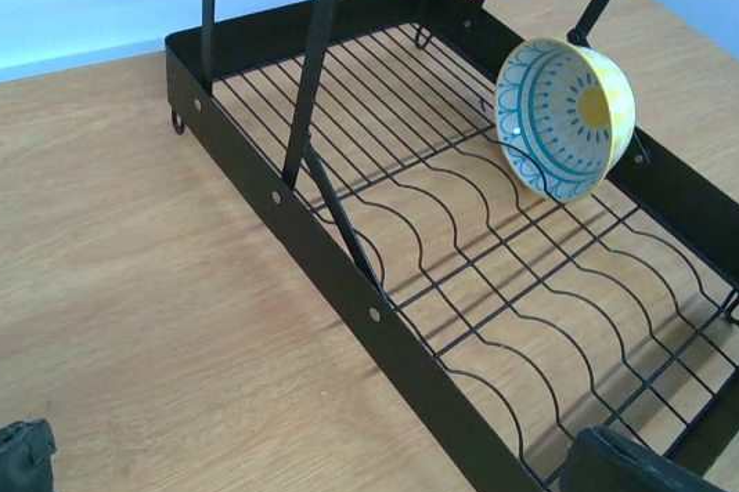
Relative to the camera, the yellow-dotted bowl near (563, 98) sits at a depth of 43 centimetres.
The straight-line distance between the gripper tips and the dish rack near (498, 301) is 32 centimetres.
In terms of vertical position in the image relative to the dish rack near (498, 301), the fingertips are further down.
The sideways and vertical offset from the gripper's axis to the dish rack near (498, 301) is 13 centimetres to the right and 12 centimetres down.
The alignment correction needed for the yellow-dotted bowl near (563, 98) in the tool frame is 20 centimetres to the right and 0 centimetres up.
